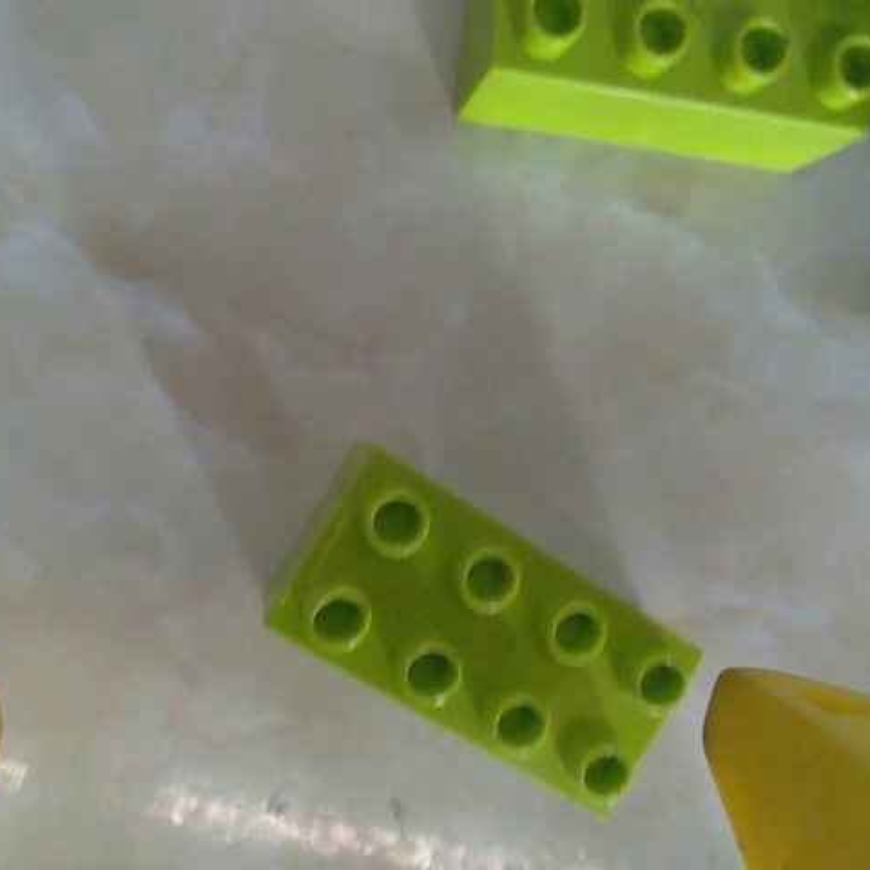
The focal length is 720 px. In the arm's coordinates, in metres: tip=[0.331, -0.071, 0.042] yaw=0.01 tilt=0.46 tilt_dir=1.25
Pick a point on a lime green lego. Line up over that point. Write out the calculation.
Lime green lego: at (753, 82)
Where the gripper would land: (339, 673)
Error right in the picture ~ 0.061 m
Error up in the picture ~ 0.088 m
Picture right, in the arm's axes = (cos(yaw), sin(yaw)) = (cos(0.01), sin(0.01)) = (1.000, 0.010)
Picture up, in the arm's axes = (-sin(yaw), cos(yaw)) = (-0.010, 1.000)
Move = error right * picture right + error up * picture up = 0.061 * (1.000, 0.010) + 0.088 * (-0.010, 1.000) = (0.060, 0.089) m
New position = tip + move = (0.331, -0.071) + (0.060, 0.089) = (0.391, 0.018) m
Distance to move = sqrt(0.060**2 + 0.089**2) = 0.107 m
Lined up already (within 0.02 m)? 0.107 >= 0.02, so no
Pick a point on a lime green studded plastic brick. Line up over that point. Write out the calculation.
Lime green studded plastic brick: at (412, 589)
Where the gripper would land: (339, 673)
Error right in the picture ~ 0.011 m
Error up in the picture ~ 0.013 m
Picture right, in the arm's axes = (cos(yaw), sin(yaw)) = (cos(0.01), sin(0.01)) = (1.000, 0.010)
Picture up, in the arm's axes = (-sin(yaw), cos(yaw)) = (-0.010, 1.000)
Move = error right * picture right + error up * picture up = 0.011 * (1.000, 0.010) + 0.013 * (-0.010, 1.000) = (0.011, 0.013) m
New position = tip + move = (0.331, -0.071) + (0.011, 0.013) = (0.342, -0.058) m
Distance to move = sqrt(0.011**2 + 0.013**2) = 0.017 m
Lined up already (within 0.02 m)? 0.017 < 0.02, so yes
